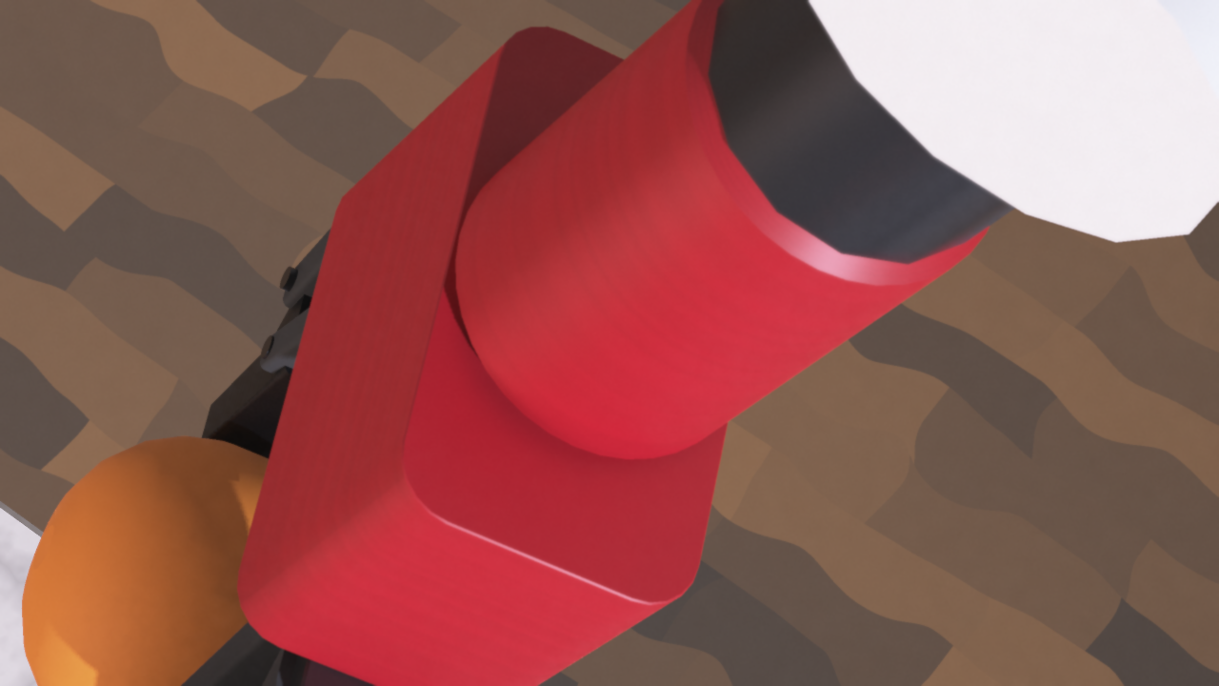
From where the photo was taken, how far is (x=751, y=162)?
0.495 m

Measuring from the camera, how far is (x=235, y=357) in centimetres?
197.2

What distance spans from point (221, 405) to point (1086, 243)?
1345mm

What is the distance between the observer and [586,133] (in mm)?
528

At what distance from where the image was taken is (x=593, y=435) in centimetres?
55.4

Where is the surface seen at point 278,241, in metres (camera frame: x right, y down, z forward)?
(-0.178, -0.055, 2.007)

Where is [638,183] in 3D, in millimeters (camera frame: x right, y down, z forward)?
(4, -22, 513)

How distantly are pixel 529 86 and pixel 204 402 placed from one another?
4.569ft

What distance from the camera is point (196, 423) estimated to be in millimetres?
1952

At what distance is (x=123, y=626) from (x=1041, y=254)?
1.379 metres

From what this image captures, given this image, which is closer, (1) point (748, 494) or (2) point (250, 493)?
(2) point (250, 493)

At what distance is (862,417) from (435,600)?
1.396 metres

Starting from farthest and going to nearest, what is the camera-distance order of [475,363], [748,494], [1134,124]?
[748,494] → [475,363] → [1134,124]

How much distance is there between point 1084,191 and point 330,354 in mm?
180

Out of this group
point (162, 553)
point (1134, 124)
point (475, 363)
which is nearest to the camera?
point (1134, 124)

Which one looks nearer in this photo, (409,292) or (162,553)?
(409,292)

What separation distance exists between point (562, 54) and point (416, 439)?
0.074 m

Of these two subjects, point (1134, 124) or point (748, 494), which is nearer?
point (1134, 124)

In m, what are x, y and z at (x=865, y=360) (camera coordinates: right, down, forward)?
(0.135, 0.009, 1.974)

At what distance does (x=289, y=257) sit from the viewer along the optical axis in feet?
6.568

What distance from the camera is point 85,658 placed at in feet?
2.208

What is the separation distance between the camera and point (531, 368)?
0.548 m

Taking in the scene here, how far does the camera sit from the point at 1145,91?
0.428 metres
